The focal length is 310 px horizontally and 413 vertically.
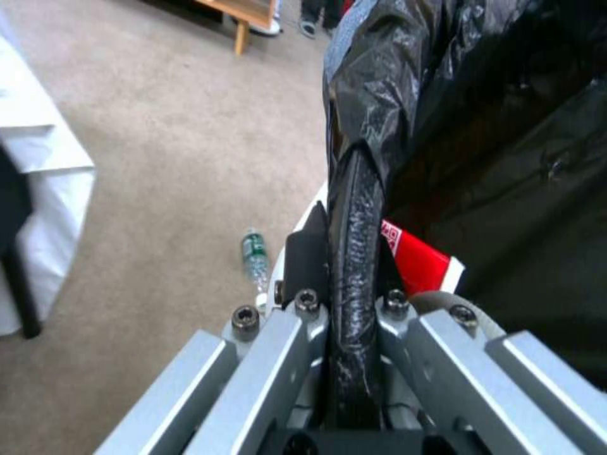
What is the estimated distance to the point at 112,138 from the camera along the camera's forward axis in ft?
3.01

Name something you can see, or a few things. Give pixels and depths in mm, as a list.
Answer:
- red wrapper [414,256]: 161 mm

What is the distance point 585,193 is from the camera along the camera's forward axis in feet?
0.60

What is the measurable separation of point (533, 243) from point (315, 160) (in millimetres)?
1045

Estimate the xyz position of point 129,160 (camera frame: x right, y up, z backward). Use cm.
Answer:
(-49.1, 13.8, -88.6)

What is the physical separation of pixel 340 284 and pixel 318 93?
1.66 m

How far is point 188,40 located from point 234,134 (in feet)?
2.13

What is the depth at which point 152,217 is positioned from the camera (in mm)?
788

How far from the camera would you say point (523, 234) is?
0.640 feet

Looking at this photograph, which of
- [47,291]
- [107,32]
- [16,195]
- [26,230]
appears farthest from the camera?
[107,32]

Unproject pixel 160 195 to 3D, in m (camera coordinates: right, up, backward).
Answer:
(-0.382, 0.060, -0.843)

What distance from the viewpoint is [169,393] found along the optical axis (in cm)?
6.8

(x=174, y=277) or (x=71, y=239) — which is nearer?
(x=71, y=239)

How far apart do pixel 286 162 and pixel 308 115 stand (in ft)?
1.22

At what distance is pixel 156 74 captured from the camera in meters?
1.23

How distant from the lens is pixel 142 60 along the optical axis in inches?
49.76

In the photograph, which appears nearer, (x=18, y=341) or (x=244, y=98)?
(x=18, y=341)

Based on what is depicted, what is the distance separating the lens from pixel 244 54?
166.0 cm
